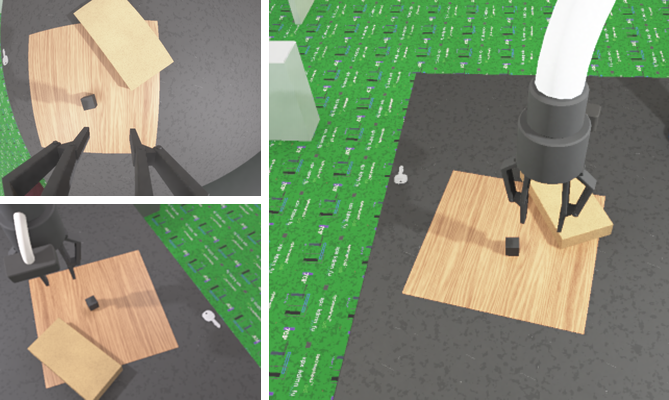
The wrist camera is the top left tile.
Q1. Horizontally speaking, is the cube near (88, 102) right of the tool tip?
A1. no

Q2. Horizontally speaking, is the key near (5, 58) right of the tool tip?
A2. no

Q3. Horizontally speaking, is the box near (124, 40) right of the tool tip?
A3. yes

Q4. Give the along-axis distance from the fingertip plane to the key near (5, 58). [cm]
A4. about 9.7 centimetres

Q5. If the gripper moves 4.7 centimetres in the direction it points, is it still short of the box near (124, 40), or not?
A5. yes

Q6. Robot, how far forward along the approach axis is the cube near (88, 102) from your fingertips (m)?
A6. about 0.075 metres

